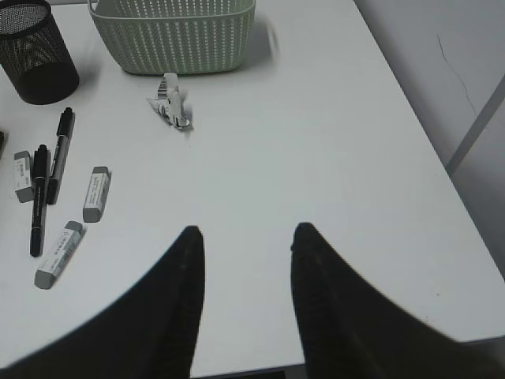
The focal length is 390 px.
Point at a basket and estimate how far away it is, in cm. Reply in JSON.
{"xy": [174, 35], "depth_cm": 44.9}
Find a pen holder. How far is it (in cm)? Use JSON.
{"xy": [35, 51], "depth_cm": 42.5}
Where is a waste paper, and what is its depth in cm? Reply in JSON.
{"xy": [174, 106], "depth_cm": 44.1}
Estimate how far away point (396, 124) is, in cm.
45.3
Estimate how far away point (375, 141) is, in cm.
43.7
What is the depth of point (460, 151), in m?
0.42
